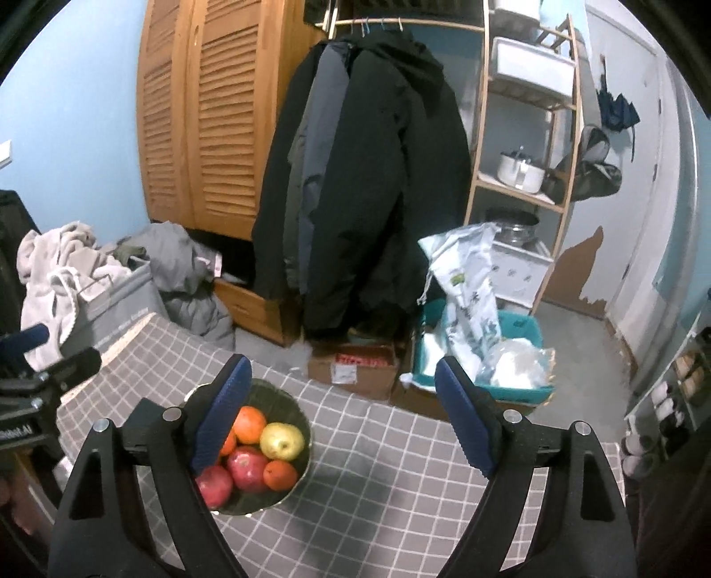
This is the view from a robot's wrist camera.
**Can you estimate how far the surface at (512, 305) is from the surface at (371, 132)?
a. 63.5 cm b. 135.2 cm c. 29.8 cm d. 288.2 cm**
a.

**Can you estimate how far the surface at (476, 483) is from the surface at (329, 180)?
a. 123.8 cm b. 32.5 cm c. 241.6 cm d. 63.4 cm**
d.

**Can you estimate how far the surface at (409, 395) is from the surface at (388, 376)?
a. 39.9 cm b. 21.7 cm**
b.

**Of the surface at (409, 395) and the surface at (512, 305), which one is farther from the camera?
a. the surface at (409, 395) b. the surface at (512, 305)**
b.

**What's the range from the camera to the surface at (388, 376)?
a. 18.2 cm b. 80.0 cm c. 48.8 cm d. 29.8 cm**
b.

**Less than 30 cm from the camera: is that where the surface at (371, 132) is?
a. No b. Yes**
a.

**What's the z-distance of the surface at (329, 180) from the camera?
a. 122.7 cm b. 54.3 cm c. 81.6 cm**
b.

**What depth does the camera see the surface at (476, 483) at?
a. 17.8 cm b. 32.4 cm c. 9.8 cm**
b.

